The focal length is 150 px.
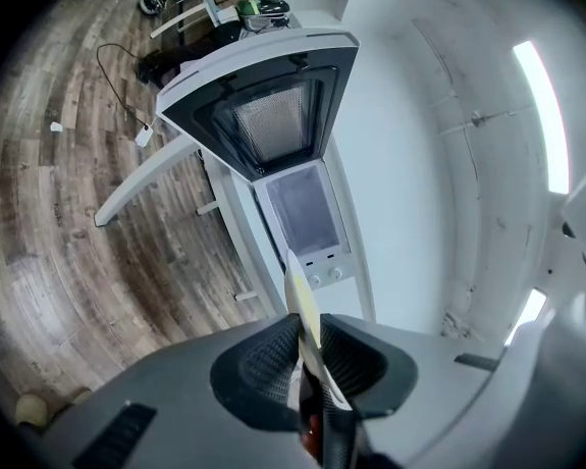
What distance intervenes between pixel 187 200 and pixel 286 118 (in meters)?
1.38

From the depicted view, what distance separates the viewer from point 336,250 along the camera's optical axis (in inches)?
20.69

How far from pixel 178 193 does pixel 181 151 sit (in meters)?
1.00

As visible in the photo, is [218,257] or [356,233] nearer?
[356,233]

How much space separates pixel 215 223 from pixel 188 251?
1.952 feet

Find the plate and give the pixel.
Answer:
(304,309)

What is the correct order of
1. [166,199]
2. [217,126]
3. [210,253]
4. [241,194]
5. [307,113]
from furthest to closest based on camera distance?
[210,253] > [166,199] > [241,194] > [307,113] > [217,126]

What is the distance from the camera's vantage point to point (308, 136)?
0.32 meters

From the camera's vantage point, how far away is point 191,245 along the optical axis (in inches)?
44.52

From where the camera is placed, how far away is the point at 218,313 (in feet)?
3.69

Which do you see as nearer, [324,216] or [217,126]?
[217,126]

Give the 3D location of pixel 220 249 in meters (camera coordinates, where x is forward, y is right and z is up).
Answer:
(1.545, -0.759, -0.150)

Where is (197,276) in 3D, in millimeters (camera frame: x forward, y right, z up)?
(1070, -740, -317)

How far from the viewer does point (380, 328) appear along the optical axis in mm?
72

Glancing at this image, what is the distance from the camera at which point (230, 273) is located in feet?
5.11

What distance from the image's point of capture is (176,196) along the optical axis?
3.677 feet

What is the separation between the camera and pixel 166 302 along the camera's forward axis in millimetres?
720

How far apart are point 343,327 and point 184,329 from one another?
1105 mm
